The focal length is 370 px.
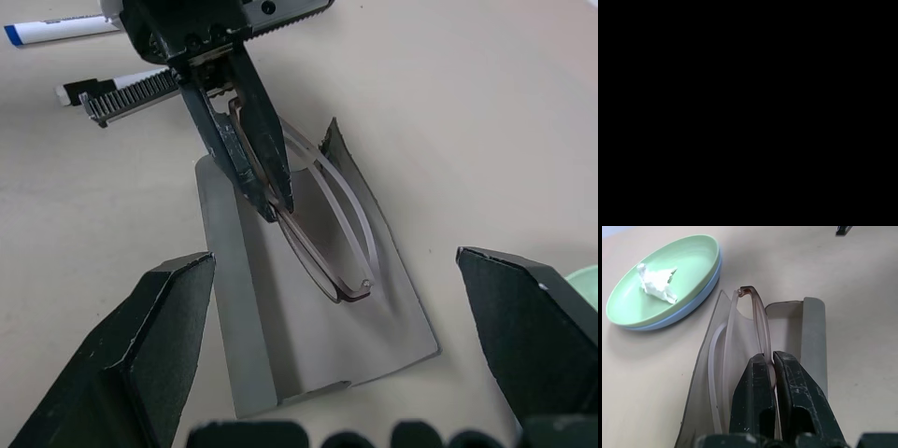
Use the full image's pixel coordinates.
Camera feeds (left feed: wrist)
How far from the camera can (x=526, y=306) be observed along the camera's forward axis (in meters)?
0.07

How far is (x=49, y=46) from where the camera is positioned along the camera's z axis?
26.8 centimetres

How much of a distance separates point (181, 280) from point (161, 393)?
0.02 meters

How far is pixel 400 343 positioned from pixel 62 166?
0.22 m

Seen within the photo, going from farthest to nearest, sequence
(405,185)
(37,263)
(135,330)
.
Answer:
(405,185) → (37,263) → (135,330)

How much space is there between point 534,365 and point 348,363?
123mm

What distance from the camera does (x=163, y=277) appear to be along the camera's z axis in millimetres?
77

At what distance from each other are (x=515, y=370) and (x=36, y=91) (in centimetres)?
30.3

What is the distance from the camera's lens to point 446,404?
18.3 centimetres

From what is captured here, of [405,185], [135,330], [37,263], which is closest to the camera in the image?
[135,330]

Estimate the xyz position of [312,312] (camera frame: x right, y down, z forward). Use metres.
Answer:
(0.010, 0.047, 0.196)

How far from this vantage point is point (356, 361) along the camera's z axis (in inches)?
7.31

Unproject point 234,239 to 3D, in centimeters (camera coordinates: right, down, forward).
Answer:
(-3.2, 0.8, 19.6)

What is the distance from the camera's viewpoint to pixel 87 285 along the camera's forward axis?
0.633 ft

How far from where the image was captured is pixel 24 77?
0.25 m

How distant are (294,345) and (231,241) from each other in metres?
0.06

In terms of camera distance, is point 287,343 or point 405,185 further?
point 405,185

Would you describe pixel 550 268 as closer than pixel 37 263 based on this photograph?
Yes

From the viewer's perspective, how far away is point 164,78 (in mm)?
151

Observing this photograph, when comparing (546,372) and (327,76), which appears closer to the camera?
(546,372)

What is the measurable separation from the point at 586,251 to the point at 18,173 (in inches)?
15.16

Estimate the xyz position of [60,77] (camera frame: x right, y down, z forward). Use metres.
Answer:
(-0.164, -0.103, 0.255)

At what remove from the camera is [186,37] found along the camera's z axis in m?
0.13
